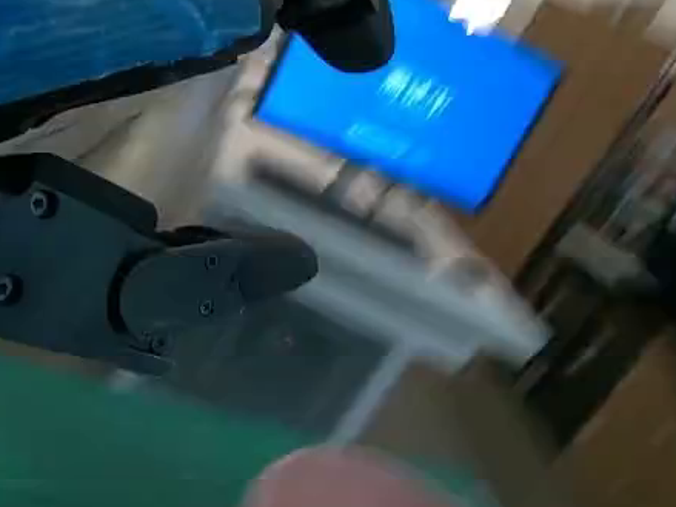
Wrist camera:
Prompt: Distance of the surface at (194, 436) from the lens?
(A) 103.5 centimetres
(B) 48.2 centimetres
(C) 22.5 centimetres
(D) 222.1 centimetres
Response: (B)

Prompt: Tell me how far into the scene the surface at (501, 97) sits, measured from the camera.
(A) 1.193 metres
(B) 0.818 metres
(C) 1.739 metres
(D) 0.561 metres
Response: (A)

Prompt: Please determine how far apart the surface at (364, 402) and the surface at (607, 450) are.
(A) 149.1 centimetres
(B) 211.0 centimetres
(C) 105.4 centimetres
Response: (A)

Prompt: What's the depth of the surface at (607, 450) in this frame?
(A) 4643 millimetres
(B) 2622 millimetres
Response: (B)

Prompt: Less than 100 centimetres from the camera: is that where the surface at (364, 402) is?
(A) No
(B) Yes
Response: (A)

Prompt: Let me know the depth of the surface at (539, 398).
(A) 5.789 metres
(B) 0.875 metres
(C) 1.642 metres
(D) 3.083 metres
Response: (D)

